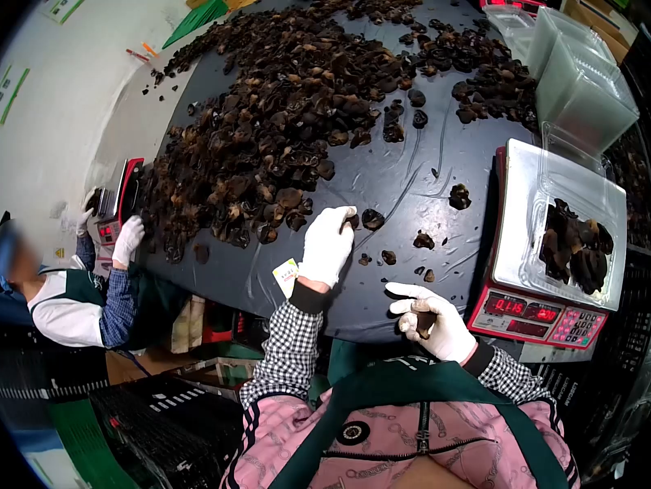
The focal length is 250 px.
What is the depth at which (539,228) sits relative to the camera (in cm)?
25.6

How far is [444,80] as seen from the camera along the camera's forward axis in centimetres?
42.7

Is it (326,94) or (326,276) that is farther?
(326,94)

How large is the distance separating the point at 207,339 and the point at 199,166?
871 millimetres

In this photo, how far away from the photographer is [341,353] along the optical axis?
481 mm

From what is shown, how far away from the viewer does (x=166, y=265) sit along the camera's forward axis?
617 mm

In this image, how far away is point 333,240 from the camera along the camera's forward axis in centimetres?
37.3

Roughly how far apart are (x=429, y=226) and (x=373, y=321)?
0.646ft

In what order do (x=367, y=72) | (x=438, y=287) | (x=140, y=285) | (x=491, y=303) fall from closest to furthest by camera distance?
(x=491, y=303)
(x=438, y=287)
(x=367, y=72)
(x=140, y=285)

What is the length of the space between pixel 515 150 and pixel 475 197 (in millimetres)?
127

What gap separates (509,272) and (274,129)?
472mm

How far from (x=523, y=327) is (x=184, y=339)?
3.566ft

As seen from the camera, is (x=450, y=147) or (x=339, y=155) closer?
(x=450, y=147)

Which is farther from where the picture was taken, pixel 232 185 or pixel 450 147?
pixel 232 185

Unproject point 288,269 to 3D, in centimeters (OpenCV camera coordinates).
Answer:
(-7.2, 4.9, 48.7)

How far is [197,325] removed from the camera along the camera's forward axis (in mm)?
942

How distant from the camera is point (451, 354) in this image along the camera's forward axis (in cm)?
30.2

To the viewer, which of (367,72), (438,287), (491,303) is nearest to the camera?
(491,303)

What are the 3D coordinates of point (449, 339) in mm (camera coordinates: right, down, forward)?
(175, 137, 305)

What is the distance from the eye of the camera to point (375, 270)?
1.428 ft

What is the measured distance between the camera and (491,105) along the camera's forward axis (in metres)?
0.372

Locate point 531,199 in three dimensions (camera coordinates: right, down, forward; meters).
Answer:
(0.297, -0.064, 0.266)

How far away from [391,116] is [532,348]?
1.750 feet
